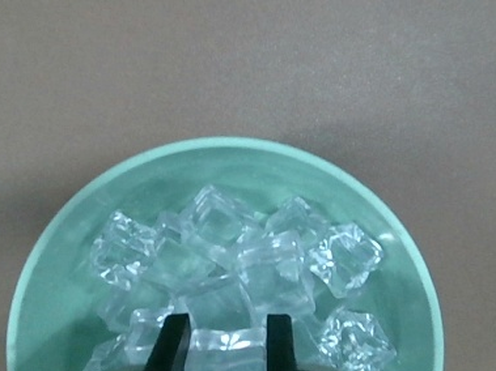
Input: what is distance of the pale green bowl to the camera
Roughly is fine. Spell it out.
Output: Seventeen centimetres.
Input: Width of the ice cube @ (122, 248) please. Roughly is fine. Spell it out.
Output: Two centimetres.
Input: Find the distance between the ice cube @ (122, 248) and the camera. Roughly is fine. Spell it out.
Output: Eighteen centimetres.
